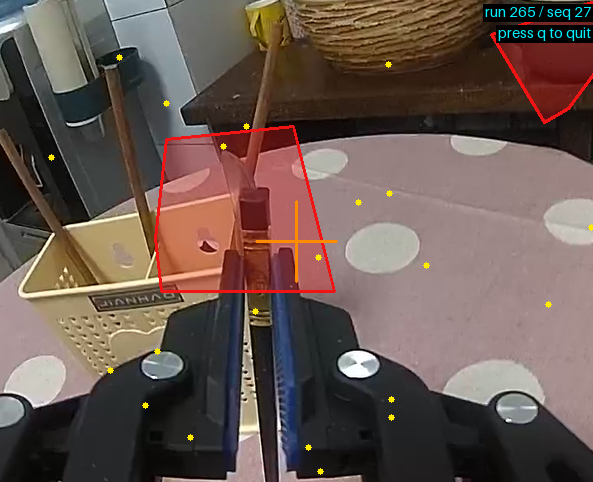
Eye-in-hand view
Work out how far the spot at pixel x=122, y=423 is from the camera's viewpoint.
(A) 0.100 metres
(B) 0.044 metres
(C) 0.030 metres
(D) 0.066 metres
D
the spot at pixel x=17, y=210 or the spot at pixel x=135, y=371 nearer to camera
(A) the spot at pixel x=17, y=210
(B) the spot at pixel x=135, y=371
B
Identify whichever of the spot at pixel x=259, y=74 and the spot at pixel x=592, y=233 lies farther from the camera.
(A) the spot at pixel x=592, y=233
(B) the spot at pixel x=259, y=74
B
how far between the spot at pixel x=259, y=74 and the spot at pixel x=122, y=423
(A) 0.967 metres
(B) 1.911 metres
A
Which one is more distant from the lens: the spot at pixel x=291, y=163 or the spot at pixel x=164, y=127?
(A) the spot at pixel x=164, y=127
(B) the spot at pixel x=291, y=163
A
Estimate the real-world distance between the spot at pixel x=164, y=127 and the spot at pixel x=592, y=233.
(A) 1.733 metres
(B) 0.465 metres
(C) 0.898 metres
C
